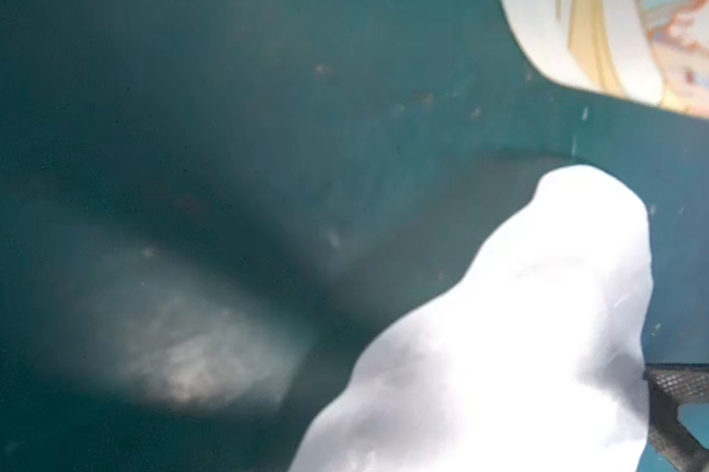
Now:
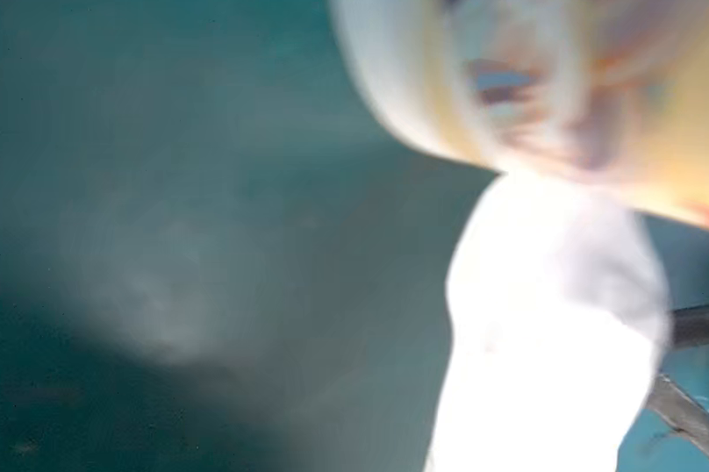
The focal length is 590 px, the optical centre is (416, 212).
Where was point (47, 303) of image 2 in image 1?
[195, 109]
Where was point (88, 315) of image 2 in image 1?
[226, 133]
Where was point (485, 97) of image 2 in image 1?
out of view
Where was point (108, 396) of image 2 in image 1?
[227, 223]
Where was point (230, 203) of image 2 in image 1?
[363, 62]
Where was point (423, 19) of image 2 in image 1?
out of view
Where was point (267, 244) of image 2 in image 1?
[386, 115]
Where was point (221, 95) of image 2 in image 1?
out of view
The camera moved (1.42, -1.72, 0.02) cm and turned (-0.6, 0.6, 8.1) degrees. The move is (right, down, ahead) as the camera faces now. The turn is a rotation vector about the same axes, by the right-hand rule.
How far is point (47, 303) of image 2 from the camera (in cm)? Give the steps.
Match in image 1: (195, 109)
Lens distortion: small, but non-square pixels can throw off triangulation
Depth ≈ 6.5 cm
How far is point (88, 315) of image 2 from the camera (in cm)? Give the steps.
Match in image 1: (226, 133)
Lens distortion: small, but non-square pixels can throw off triangulation
Depth ≈ 6.9 cm
